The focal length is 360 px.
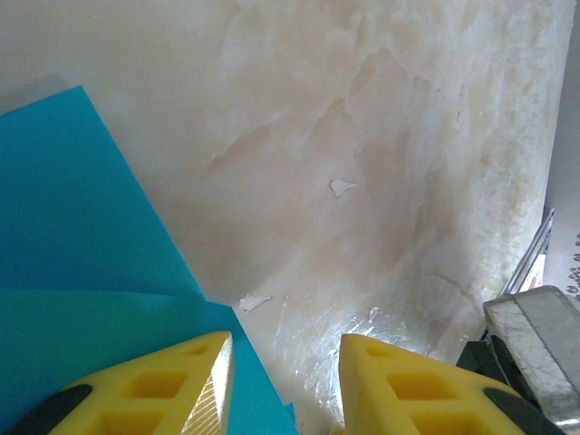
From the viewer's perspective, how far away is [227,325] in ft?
0.321

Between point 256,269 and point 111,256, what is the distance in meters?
0.046

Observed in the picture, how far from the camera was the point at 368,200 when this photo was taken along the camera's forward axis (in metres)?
0.147

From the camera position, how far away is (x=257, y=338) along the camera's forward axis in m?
0.115

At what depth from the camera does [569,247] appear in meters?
0.542

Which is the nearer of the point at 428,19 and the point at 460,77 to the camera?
the point at 428,19

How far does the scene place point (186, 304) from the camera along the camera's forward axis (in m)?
0.087

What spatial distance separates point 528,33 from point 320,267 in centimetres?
27.8

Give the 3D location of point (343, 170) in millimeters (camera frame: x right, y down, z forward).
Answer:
(22, -18, 131)

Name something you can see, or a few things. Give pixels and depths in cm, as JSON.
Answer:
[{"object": "blue paper", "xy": [73, 236], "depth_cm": 6.6}]

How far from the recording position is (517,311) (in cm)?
11.4

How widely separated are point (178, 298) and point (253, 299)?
0.030 meters

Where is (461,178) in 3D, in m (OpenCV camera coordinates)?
(0.112, -0.026, 0.224)

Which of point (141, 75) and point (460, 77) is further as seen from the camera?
point (460, 77)

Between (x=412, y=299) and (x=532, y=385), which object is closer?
(x=532, y=385)

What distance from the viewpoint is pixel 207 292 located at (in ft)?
0.316

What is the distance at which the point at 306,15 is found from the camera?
104 millimetres

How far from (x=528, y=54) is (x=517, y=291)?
294 millimetres
